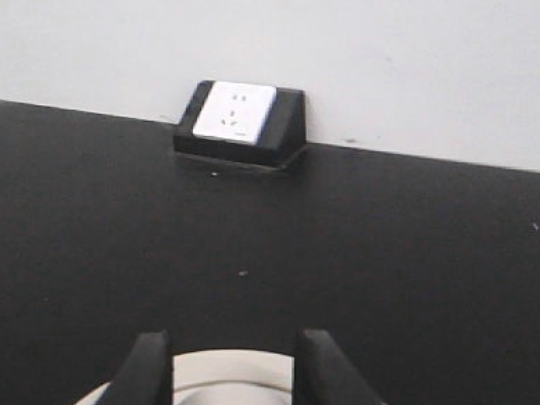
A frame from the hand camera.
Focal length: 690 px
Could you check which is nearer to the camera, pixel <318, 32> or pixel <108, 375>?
pixel <108, 375>
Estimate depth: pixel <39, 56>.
101.7 centimeters
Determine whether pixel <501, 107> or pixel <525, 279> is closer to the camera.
pixel <525, 279>
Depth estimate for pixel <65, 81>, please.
101.8 centimeters
